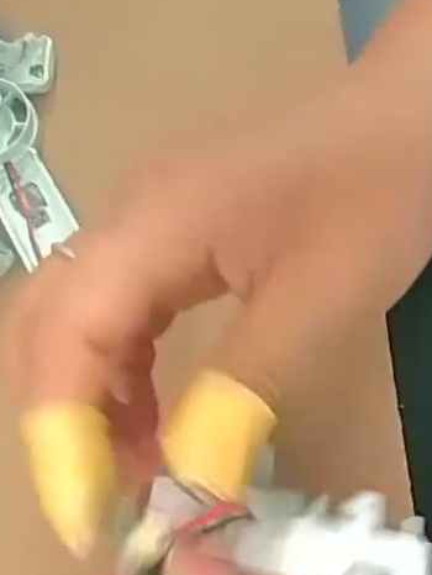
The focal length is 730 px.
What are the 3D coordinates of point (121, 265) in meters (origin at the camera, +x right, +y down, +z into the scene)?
(-0.019, -0.004, 0.143)

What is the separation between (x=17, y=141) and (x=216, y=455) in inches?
7.17

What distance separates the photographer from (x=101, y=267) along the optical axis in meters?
0.142

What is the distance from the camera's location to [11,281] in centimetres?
27.0

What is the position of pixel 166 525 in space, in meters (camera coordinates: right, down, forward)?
(-0.009, 0.042, 0.130)

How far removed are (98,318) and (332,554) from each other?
0.058 m

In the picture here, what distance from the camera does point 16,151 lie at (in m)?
0.277

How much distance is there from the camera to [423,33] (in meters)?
0.220

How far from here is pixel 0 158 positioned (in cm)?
27.5

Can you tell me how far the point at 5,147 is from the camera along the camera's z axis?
27.6 centimetres

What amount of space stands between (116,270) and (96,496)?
0.139 feet

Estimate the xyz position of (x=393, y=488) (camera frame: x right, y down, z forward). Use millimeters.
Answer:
(56, 64, 238)

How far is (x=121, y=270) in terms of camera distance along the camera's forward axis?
14.2 centimetres

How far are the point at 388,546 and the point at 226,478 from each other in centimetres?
3.1

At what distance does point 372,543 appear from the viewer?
0.403 feet

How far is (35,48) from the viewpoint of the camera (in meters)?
0.296
